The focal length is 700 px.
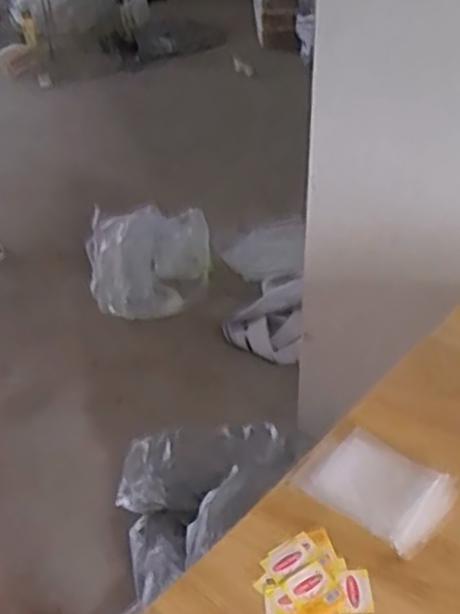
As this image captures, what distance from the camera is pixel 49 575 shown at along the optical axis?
1.161 meters

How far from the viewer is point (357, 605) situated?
53.5 centimetres

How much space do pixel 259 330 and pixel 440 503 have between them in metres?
1.087

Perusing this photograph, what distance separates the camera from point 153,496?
1144 mm

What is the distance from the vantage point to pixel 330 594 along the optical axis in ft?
1.787

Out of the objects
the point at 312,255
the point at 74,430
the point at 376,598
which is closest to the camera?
the point at 376,598

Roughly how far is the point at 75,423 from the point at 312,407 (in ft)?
1.964

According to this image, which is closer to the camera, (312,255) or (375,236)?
(375,236)

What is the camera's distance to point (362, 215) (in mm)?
980

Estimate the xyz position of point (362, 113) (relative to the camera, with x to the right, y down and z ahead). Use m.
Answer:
(0.161, -0.232, 0.903)

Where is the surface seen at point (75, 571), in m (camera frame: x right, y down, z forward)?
(-0.269, 0.458, 1.172)

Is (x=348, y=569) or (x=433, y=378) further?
(x=433, y=378)

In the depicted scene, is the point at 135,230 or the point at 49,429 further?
the point at 135,230

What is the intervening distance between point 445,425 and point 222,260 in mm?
1203

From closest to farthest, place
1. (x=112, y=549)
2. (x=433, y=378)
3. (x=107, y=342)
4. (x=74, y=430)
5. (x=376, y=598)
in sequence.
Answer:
(x=376, y=598), (x=433, y=378), (x=112, y=549), (x=74, y=430), (x=107, y=342)

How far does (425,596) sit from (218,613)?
16.6 cm

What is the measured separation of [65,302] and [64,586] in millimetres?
753

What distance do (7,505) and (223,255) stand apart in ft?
2.894

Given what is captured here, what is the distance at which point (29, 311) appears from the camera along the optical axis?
1704 millimetres

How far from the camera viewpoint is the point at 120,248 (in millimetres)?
1650

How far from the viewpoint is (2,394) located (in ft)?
5.019

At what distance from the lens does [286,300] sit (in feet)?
5.542

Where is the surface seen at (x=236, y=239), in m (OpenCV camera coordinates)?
(0.017, -0.188, 2.080)
